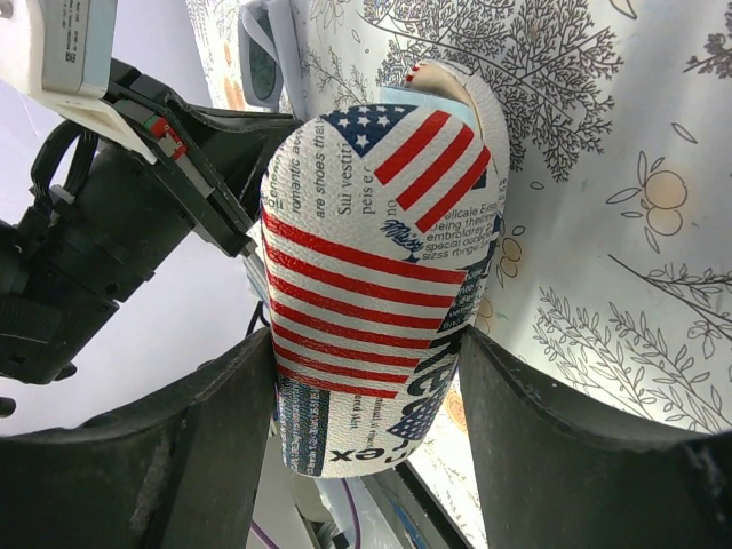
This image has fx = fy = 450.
Is the separation between point (192, 267) and the camera under 40 cm? Reply YES or NO.
NO
Is the separation between point (195, 45) and the camera under 40 cm? Reply YES or NO.
NO
Is the separation between point (69, 408) and the camera under 34 cm? Reply YES or NO.
NO
Is the separation between point (347, 134) and the camera under 5 cm? Reply YES or NO.
NO
Is the separation between point (572, 53) and the camera under 6 cm? Reply YES or NO.
NO
Is the separation between point (527, 518) and the camera under 10 cm? Reply YES or NO.
YES
Camera-to-point (646, 96) range (cm)? Leave out the unit.
10.5
